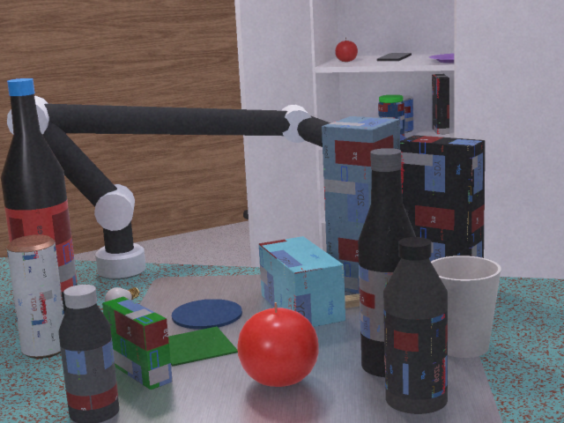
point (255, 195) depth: 97 inches
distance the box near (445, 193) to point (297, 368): 14 inches
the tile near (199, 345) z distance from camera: 40 inches
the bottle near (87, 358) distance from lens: 33 inches
